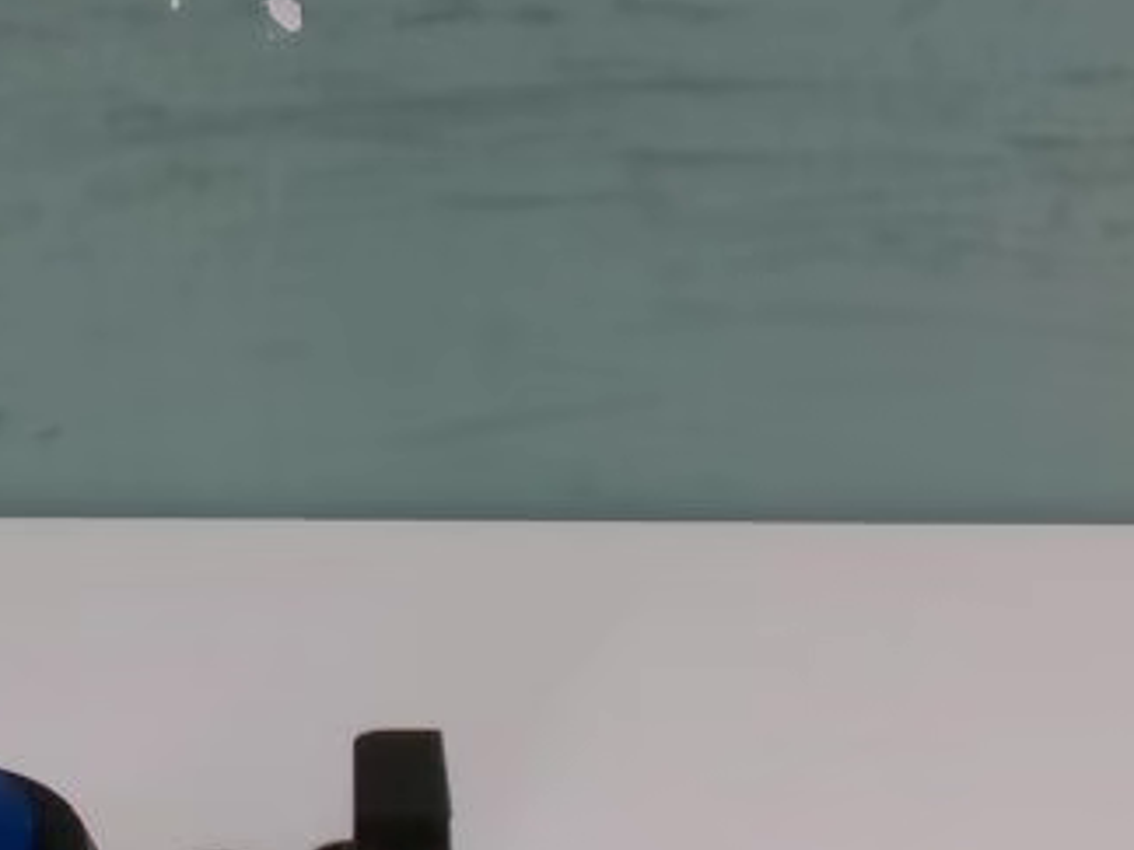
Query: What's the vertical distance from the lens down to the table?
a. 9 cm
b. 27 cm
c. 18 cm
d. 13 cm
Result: c
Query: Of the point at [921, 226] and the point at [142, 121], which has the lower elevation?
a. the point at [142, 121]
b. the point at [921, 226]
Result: b
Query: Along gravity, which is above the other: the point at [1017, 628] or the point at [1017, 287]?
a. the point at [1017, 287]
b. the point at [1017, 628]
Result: a
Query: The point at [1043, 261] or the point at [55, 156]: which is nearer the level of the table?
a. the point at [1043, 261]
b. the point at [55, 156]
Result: a
